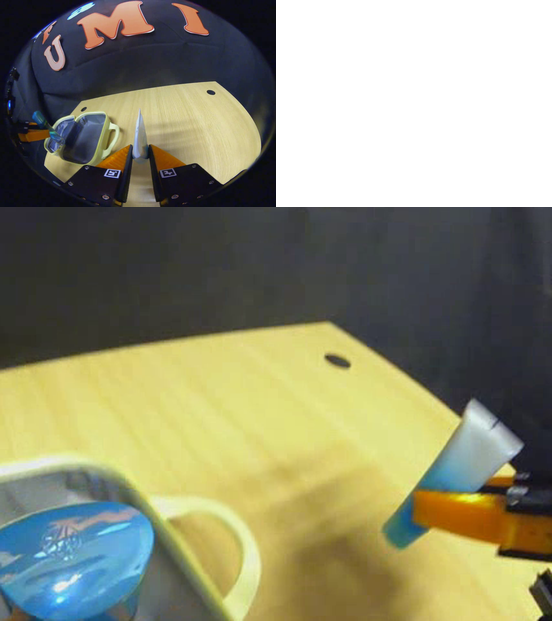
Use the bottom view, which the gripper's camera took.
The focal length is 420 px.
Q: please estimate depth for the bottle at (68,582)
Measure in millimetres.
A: 75 millimetres from the camera.
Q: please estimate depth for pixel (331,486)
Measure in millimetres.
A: 463 millimetres from the camera.
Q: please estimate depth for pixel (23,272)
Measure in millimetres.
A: 399 millimetres from the camera.
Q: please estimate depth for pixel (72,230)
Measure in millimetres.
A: 409 millimetres from the camera.
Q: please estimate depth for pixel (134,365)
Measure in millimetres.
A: 579 millimetres from the camera.
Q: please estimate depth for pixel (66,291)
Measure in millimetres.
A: 459 millimetres from the camera.
